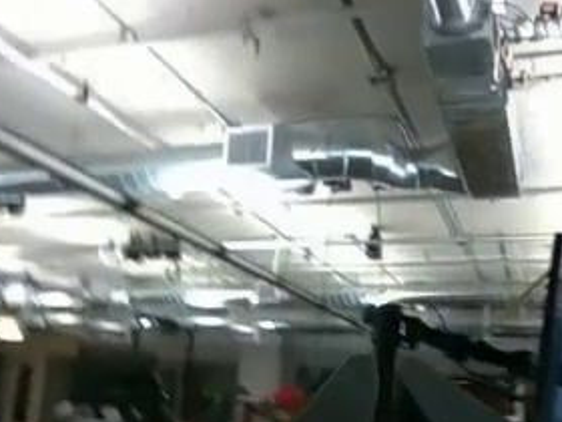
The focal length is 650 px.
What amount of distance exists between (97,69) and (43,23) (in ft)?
1.159

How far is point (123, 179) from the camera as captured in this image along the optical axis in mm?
3833

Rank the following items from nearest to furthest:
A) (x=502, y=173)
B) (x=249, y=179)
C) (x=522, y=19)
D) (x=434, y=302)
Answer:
(x=522, y=19)
(x=502, y=173)
(x=249, y=179)
(x=434, y=302)

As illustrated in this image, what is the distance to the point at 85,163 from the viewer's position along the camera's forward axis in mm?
3883

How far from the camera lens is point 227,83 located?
3.331 metres

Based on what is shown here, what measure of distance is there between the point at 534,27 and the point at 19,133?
8.696 ft

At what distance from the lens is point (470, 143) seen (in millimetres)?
3017

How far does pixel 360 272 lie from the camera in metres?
5.023

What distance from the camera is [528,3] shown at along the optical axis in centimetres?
252.1

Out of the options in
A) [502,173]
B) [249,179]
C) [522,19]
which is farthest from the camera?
[249,179]

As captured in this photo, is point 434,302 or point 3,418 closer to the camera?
point 3,418

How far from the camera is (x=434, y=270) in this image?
4951 mm

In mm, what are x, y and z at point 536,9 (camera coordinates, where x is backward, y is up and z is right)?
(-2546, 786, 1005)

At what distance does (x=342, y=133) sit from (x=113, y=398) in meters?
2.425

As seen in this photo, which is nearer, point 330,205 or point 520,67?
point 520,67

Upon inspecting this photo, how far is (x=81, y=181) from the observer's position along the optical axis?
3.837 metres

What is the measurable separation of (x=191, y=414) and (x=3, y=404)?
1.242 metres

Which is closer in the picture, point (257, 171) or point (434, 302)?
point (257, 171)

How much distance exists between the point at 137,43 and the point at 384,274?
8.891 ft

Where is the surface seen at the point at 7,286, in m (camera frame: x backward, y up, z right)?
(-4.766, -0.548, -1.947)

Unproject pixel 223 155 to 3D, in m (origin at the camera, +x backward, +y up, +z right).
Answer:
(-3.654, 0.295, -0.304)

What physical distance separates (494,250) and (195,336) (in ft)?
7.653

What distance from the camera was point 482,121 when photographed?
9.313 ft
